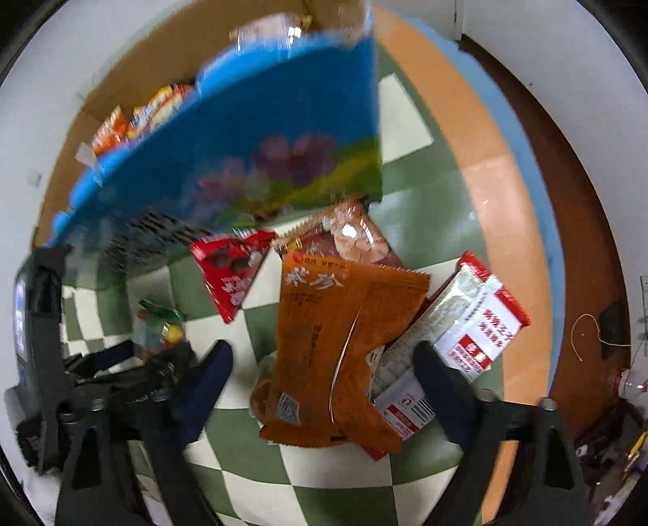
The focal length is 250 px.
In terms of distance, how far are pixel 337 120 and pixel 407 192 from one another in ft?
0.284

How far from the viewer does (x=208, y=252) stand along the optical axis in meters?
0.133

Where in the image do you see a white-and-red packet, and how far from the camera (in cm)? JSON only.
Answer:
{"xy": [478, 324], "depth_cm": 12.2}

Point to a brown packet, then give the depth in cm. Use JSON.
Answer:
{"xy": [348, 235], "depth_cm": 13.7}

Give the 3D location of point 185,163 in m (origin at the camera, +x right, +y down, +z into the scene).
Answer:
(-0.046, -0.038, 0.068)

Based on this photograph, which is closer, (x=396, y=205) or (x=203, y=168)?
(x=203, y=168)

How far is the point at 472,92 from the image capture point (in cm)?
12.3

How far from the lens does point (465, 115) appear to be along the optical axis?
12.6 cm

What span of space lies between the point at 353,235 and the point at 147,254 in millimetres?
146

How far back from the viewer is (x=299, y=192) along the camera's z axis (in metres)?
0.114

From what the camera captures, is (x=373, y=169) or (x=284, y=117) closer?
(x=284, y=117)

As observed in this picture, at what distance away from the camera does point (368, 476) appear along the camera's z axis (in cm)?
13.3

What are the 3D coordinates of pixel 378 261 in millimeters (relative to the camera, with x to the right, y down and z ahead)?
(31, -8, 135)

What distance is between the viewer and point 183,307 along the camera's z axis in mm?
180

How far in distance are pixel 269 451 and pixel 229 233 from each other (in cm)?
16.2

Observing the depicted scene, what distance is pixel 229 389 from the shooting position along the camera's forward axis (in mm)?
165

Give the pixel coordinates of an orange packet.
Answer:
(336, 324)

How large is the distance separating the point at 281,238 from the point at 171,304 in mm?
120

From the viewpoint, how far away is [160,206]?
0.299ft

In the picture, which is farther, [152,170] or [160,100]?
[160,100]

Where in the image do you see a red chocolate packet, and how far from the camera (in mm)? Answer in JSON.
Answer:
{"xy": [231, 267], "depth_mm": 143}
